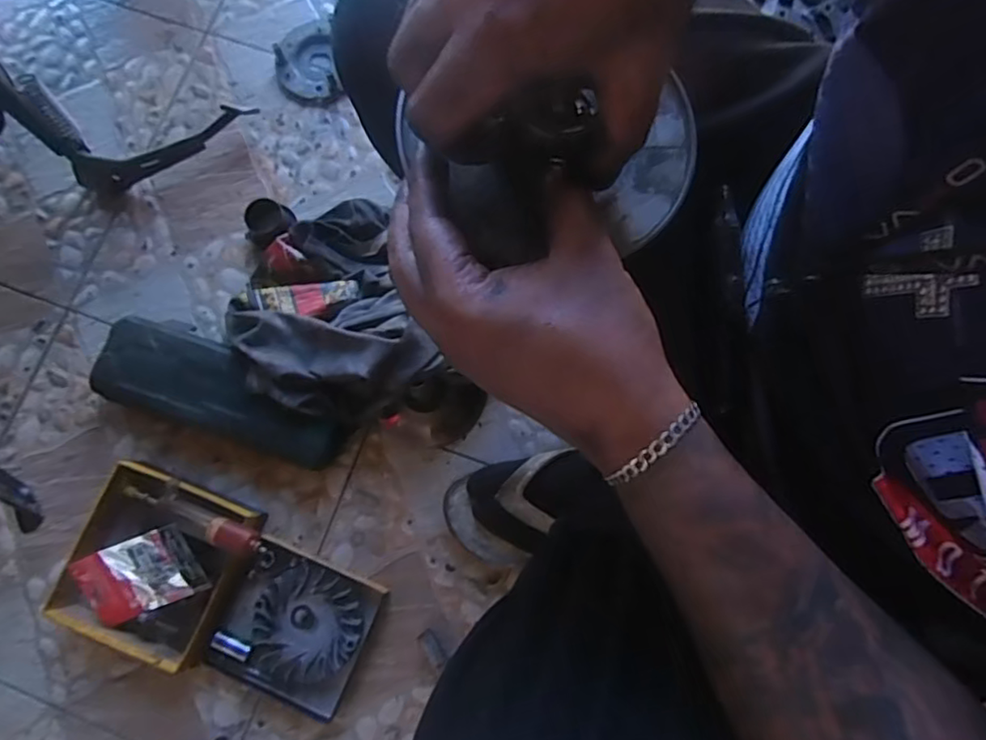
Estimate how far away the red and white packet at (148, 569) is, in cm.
64.6
